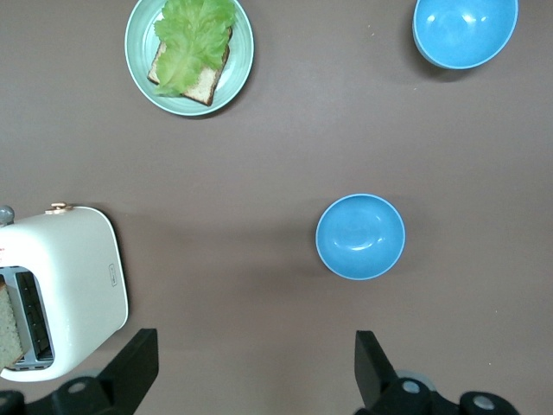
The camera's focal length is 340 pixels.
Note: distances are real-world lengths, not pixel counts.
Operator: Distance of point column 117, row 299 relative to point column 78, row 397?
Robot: 52.3cm
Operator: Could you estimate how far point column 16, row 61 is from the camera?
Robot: 54.6cm
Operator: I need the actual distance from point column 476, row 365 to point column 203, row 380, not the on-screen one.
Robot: 49.1cm
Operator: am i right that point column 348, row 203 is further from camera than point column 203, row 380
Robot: no
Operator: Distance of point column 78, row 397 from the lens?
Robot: 9.9cm
